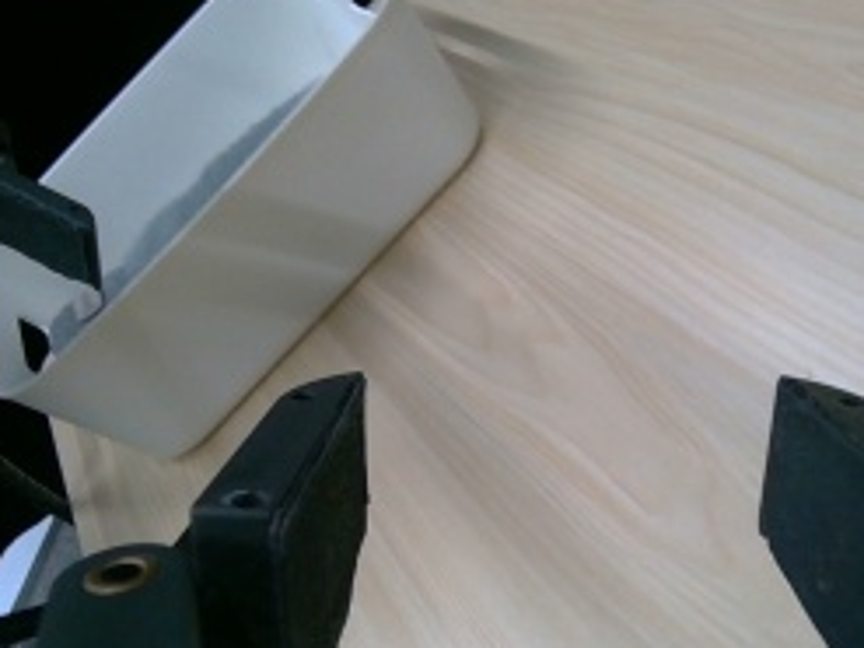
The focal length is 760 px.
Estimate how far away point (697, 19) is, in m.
0.37
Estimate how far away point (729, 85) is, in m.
0.34
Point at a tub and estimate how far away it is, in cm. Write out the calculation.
Location: (260, 215)
Edge pixels: (31, 404), (408, 4)
Size in pixels = √((408 − 31)² + (404 − 4)²) = 550 px
Real size ≈ 25.1 cm
Depth = focal length × real size / size in pixels = 760 × 25.1 / 550 = 34.7 cm
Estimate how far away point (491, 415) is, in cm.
31.9
